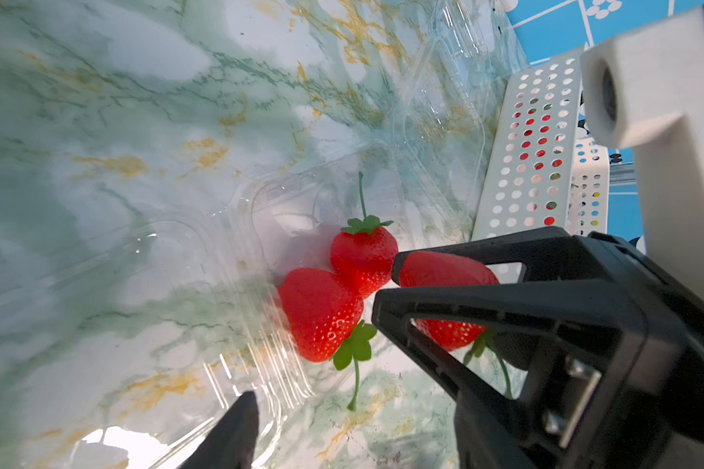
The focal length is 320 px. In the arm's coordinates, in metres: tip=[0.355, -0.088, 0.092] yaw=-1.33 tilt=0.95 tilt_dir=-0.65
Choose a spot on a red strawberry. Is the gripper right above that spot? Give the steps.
Red strawberry: pixel (323, 306)
Going straight down, the gripper lands at: (226, 353)
Offset right in the picture ≈ 0.033 m
Offset up in the picture ≈ 0.019 m
Picture right, in the arm's axes = (cos(yaw), sin(yaw)) = (cos(-1.33), sin(-1.33)) = (0.238, -0.971)
Picture up, in the arm's axes = (-sin(yaw), cos(yaw)) = (0.971, 0.238)
Move = offset right × picture right + offset up × picture up = 0.033 × (0.238, -0.971) + 0.019 × (0.971, 0.238) = (0.026, -0.028) m
New position = tip + move = (0.355, -0.088) + (0.026, -0.028) = (0.381, -0.116) m
Distance to move = √(0.026² + (-0.028)²) = 0.038 m
Lined up (within 0.02 m)? 0.038 ≥ 0.02, so no
